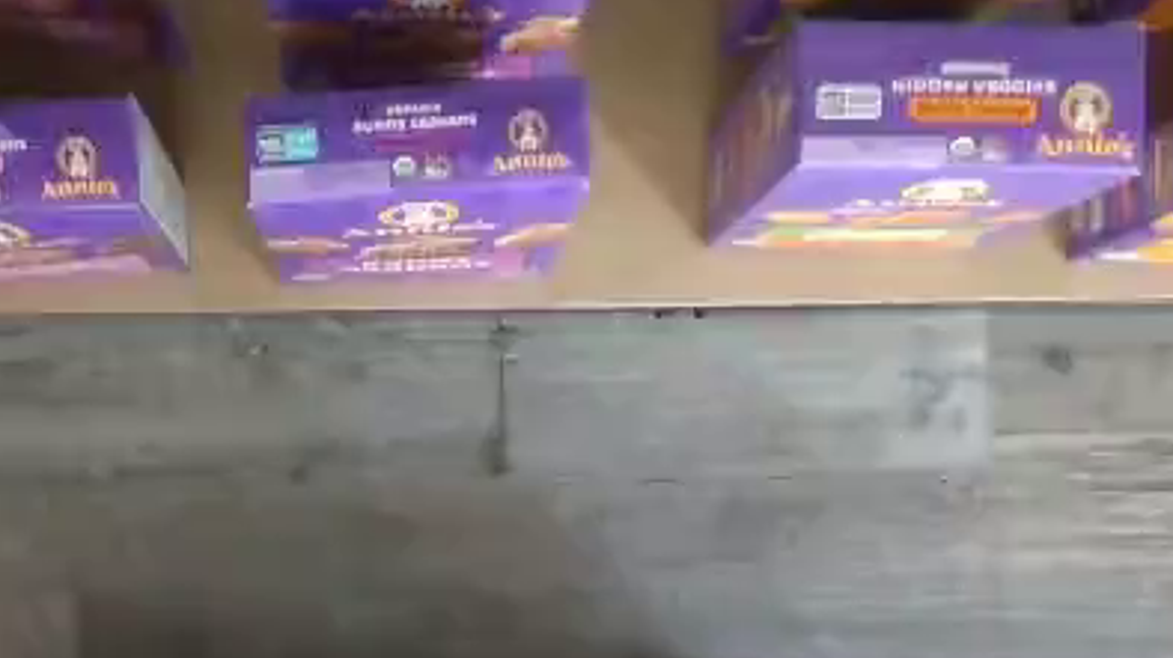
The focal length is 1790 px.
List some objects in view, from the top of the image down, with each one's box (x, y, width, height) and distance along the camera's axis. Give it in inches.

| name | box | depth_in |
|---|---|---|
| purple Annie's box | [709, 24, 437, 226] | 28.2 |
| purple Annie's box | [247, 77, 342, 203] | 28.6 |

